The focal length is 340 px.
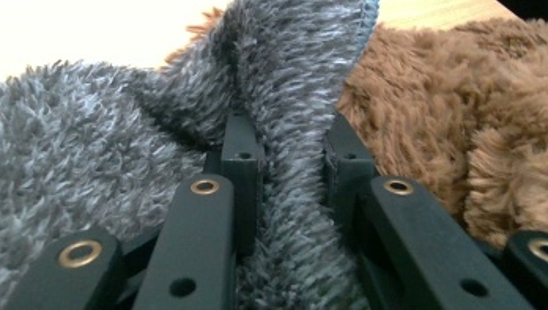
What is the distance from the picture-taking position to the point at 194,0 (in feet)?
0.940

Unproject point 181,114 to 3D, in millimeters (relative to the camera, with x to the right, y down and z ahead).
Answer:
(-33, -15, 122)

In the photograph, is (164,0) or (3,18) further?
(164,0)

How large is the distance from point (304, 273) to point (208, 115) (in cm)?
6.3

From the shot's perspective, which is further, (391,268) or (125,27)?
(125,27)

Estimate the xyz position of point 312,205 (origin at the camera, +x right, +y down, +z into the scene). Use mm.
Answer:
(10, 13, 90)

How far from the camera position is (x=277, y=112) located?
95 mm

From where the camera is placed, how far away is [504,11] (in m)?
0.431

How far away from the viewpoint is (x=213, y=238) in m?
0.062

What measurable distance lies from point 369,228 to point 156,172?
0.080 metres

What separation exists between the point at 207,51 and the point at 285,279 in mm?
73

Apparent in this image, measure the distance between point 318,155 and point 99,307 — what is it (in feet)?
0.202

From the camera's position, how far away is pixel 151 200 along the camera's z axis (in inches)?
4.61

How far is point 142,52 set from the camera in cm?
24.2

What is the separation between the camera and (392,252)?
0.064 metres

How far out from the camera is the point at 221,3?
0.294 m

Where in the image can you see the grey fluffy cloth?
[85,148]

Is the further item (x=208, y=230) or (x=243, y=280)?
(x=243, y=280)
